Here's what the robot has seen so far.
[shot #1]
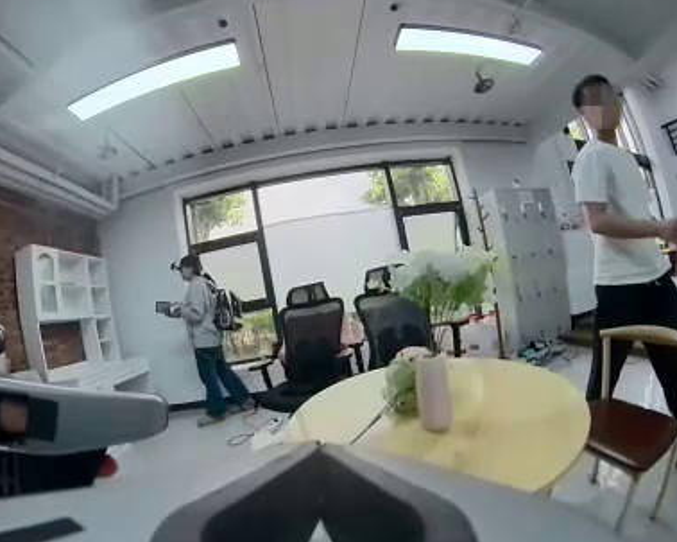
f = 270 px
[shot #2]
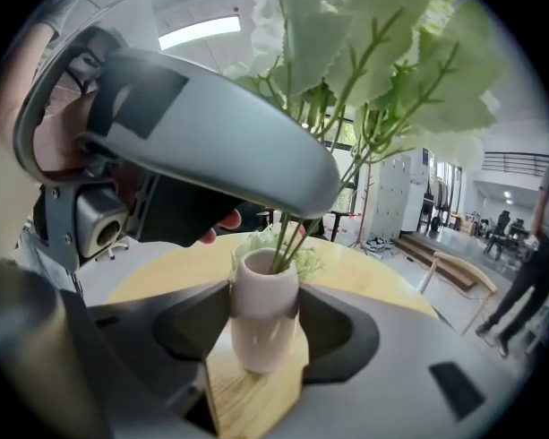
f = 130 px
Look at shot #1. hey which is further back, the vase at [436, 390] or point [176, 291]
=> Point [176, 291].
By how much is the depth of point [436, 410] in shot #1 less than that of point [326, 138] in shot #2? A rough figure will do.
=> 2.2 meters.
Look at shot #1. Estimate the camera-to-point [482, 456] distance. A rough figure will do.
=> Roughly 0.3 meters.
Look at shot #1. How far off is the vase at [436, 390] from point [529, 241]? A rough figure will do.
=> Roughly 3.2 meters.
